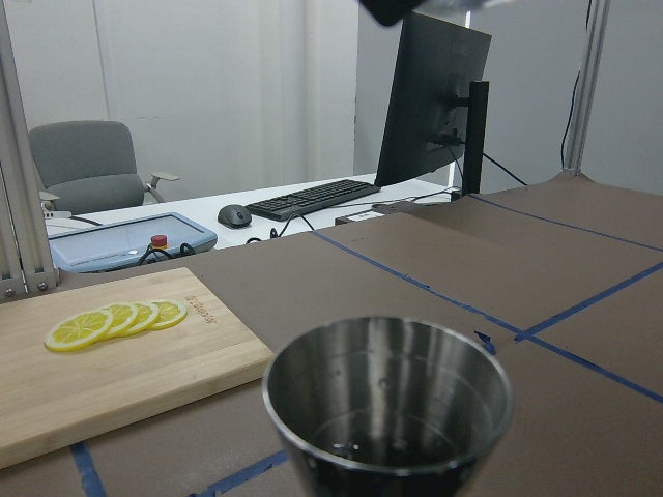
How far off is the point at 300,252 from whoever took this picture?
About 703 millimeters.

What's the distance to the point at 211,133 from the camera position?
Its depth is about 2612 millimeters.

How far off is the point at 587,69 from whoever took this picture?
Approximately 1135 millimeters.

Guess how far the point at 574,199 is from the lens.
1026 millimeters, roughly.

